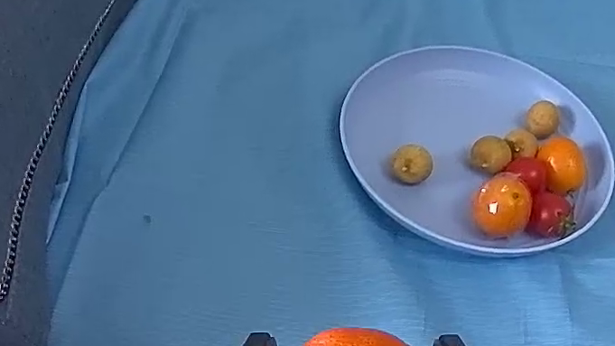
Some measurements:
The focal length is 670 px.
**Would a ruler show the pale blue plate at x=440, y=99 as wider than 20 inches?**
no

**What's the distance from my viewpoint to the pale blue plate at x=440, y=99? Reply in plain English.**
The pale blue plate at x=440, y=99 appears at a camera distance of 19.5 inches.

